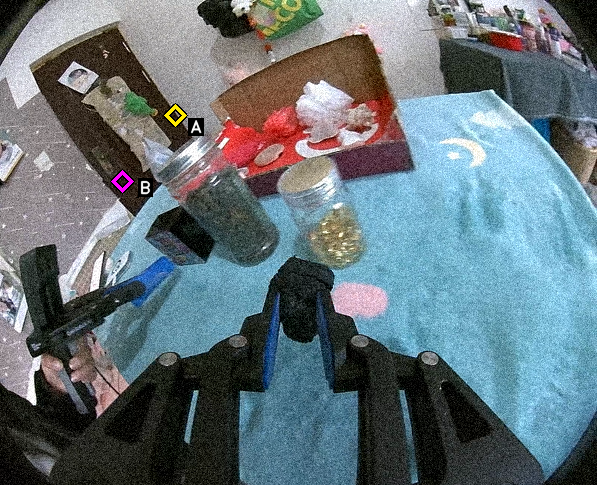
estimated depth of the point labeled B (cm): 110.4
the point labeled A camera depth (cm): 144.4
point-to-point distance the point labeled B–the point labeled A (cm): 70.8
